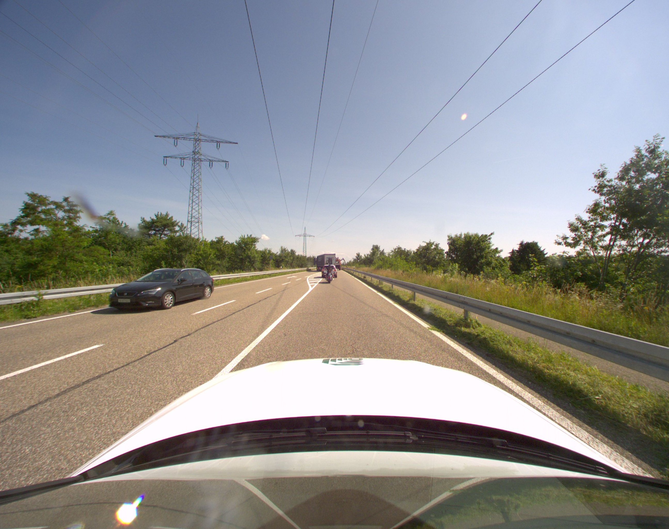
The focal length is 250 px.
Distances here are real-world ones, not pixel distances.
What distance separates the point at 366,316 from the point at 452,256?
28160 mm

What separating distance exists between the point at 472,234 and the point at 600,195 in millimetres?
15210

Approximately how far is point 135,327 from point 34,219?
50.0 feet

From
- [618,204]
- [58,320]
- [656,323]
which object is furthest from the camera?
[618,204]

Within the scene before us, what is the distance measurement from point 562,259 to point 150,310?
16.5 m

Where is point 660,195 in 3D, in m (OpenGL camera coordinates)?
(13.91, 2.89, -10.83)

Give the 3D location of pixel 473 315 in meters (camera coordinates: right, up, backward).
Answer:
(3.18, -1.23, -5.95)

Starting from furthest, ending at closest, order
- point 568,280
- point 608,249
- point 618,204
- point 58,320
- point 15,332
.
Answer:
1. point 608,249
2. point 618,204
3. point 568,280
4. point 58,320
5. point 15,332

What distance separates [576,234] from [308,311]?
1911 cm

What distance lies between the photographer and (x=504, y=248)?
26.9 m

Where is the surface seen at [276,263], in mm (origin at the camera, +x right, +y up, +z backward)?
(-15177, -228, -61001)

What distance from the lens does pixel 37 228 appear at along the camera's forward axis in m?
15.8

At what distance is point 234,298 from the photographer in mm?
11612

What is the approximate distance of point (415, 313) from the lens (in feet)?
25.1

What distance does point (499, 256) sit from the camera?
2862 centimetres

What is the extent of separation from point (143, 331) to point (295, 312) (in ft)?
12.6

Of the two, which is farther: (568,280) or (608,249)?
(608,249)

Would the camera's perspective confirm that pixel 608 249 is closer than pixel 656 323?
No

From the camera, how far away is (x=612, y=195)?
14573 millimetres

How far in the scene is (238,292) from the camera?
565 inches

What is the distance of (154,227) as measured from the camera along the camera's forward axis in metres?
47.1

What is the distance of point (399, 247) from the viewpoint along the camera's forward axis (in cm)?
5901

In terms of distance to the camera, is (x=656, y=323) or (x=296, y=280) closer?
(x=656, y=323)
